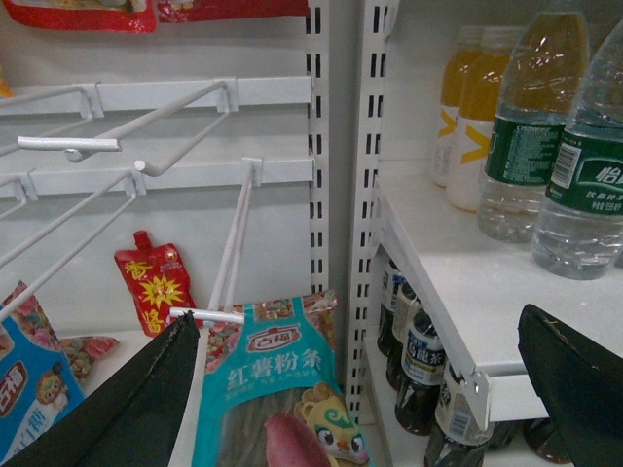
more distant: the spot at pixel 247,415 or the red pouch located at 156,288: red pouch located at 156,288
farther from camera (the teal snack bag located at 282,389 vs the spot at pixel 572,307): teal snack bag located at 282,389
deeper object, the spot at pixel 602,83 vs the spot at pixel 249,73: spot at pixel 249,73
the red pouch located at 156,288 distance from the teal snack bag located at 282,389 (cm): 24.5
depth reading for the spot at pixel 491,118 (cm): 38.2
